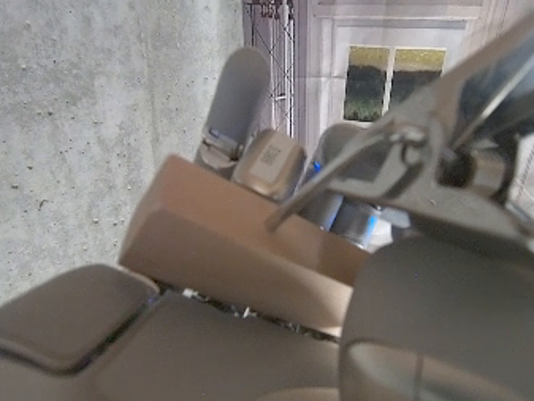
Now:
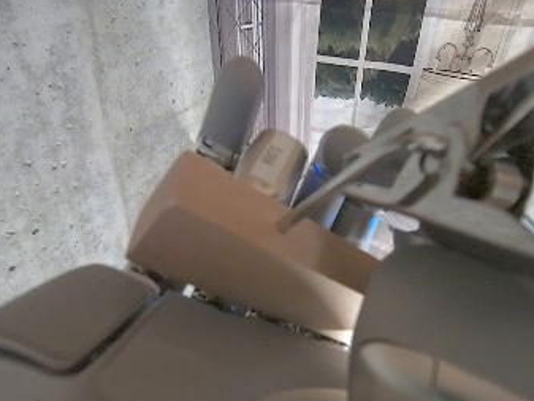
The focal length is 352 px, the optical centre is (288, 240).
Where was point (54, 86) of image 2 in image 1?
[121, 154]
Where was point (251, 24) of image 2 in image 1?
[284, 96]
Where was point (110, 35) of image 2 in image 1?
[165, 110]
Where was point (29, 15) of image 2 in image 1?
[107, 99]
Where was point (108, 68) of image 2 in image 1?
[162, 137]
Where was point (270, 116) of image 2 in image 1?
hidden
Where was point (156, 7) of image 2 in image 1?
[201, 84]
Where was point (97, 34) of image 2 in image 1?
[155, 109]
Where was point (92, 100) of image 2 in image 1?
[148, 165]
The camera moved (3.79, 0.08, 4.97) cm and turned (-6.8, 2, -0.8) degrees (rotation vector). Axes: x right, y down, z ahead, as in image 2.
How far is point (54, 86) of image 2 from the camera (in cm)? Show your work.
Match in image 1: (121, 154)
Lens distortion: small, but non-square pixels can throw off triangulation
Depth ≈ 49.2 cm
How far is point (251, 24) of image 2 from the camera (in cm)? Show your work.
Match in image 1: (284, 96)
Lens distortion: small, but non-square pixels can throw off triangulation
Depth ≈ 61.9 cm
